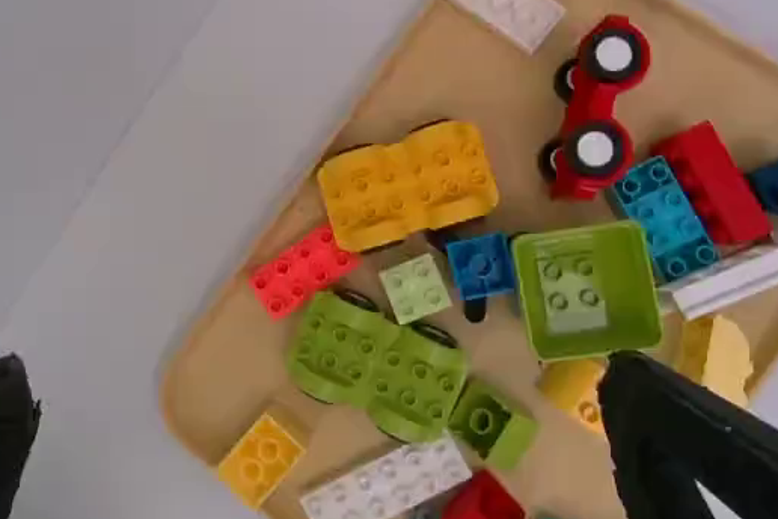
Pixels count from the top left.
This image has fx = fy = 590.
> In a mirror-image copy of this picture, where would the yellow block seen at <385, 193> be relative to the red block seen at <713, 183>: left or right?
right
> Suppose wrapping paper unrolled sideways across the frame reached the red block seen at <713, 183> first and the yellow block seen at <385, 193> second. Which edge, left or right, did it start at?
right
